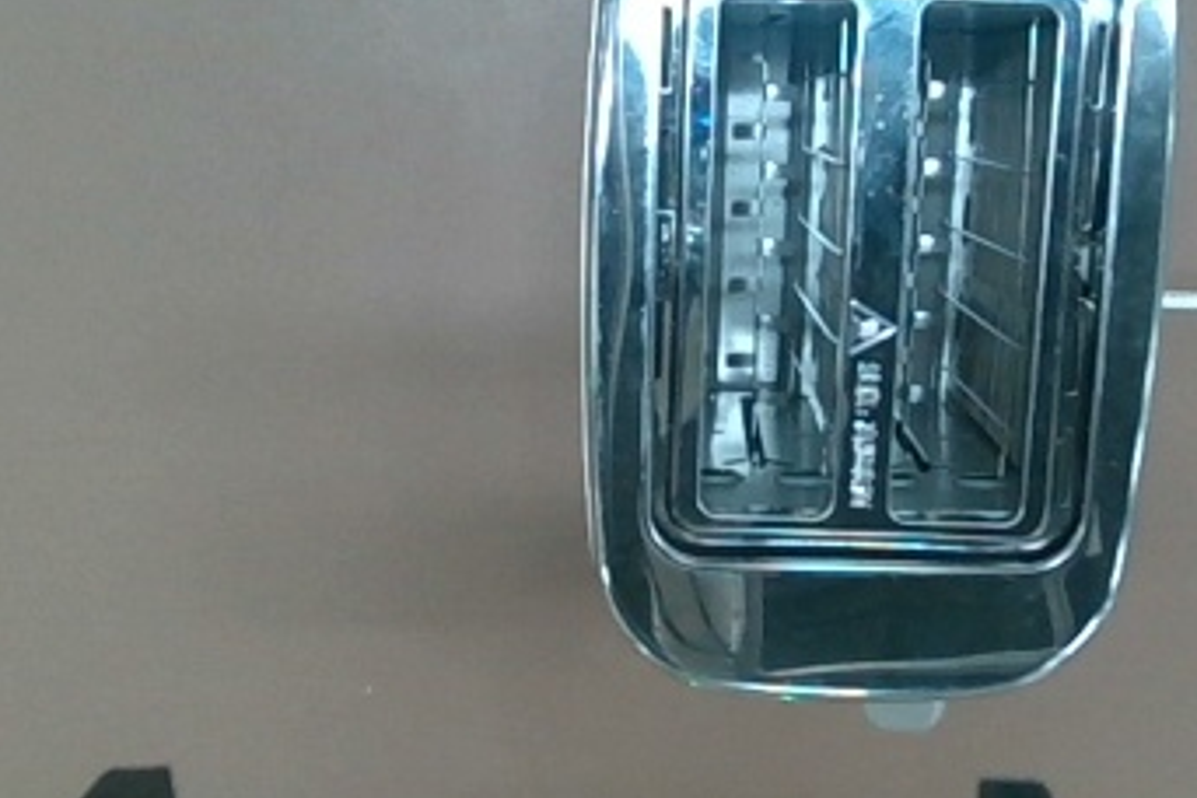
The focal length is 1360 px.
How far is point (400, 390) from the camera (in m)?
0.549
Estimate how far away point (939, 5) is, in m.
0.348
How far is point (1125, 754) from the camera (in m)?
0.576
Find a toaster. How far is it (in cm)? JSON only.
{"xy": [880, 246], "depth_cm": 35.8}
